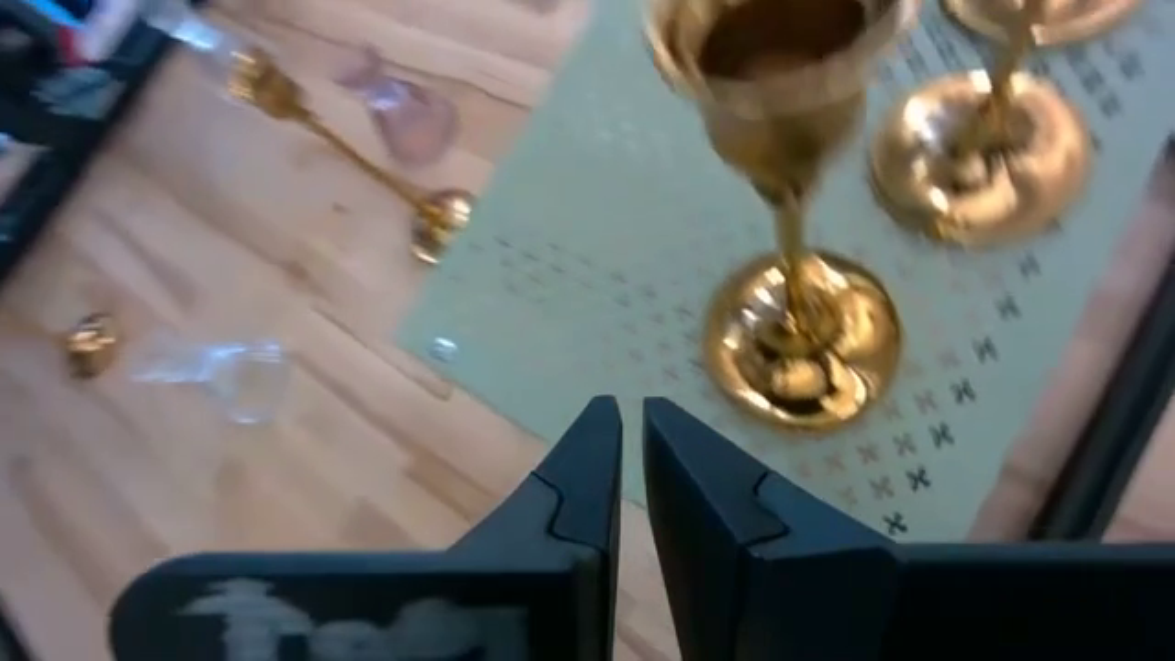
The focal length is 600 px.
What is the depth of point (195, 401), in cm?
50.8
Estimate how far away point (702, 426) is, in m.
0.091
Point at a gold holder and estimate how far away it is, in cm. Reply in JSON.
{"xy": [981, 155], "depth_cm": 20.3}
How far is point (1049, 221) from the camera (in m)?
0.200
